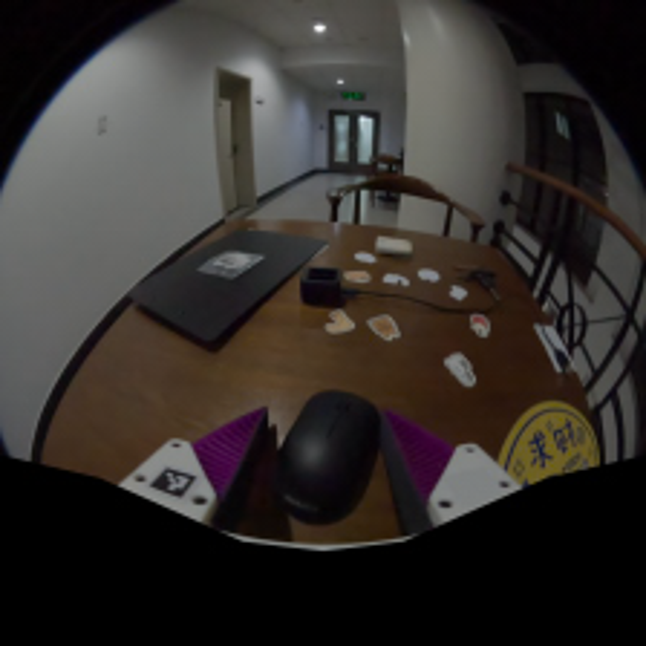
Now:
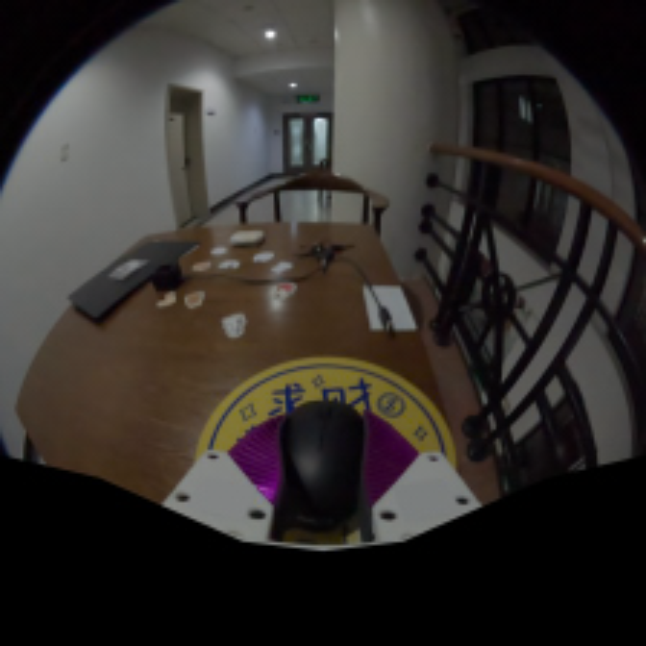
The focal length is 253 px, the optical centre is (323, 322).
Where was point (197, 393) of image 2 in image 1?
hidden
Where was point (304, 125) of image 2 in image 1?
[349, 122]
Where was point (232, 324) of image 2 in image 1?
[458, 368]
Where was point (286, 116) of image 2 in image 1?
[332, 112]
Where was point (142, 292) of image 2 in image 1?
[277, 305]
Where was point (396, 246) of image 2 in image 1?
hidden
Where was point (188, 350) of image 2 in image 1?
[427, 406]
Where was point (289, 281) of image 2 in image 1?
[479, 312]
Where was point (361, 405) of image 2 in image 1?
[570, 442]
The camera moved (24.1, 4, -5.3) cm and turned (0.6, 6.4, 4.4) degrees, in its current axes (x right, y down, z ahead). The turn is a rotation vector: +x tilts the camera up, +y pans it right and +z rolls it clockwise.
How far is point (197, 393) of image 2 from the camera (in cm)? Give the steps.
Match in image 1: hidden, so can't triangulate
Depth ≈ 22.8 cm
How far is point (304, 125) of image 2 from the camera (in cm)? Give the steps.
Match in image 1: (349, 122)
Lens distortion: too large to triangulate
Depth ≈ 495.2 cm
